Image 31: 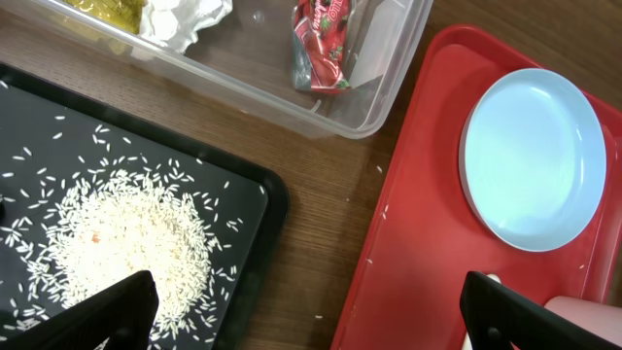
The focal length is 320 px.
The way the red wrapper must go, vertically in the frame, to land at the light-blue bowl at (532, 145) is down.
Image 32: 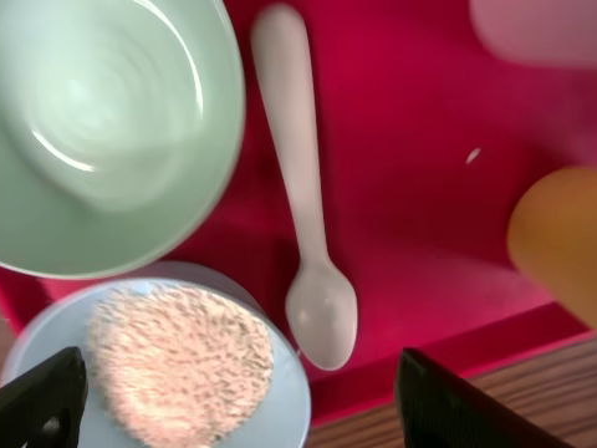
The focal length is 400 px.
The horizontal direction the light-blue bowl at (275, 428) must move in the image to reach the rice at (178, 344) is left.
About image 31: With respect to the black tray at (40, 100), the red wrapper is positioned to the right in the frame.
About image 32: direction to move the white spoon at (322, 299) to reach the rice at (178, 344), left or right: left
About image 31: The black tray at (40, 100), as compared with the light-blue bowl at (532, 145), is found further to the left in the image.
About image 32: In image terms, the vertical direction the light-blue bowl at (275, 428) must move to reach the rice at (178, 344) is up.
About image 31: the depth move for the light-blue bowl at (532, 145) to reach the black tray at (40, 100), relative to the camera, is closer
